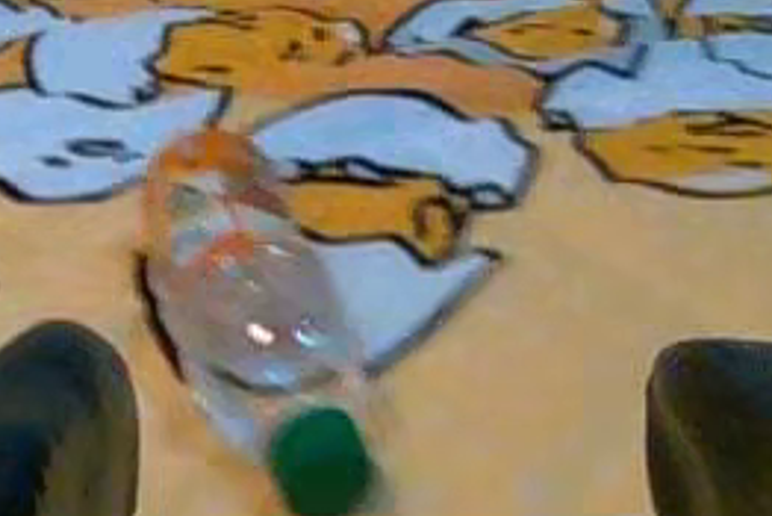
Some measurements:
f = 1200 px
**Rejecting the object shown higher in the frame, which of the plastic bottle at pixel <251, 314> or the green cap at pixel <316, 452> would be chosen?**
the green cap

**If the robot must push one through a tight opening, which is the riskier choice, the green cap at pixel <316, 452> or the plastic bottle at pixel <251, 314>?**
the plastic bottle

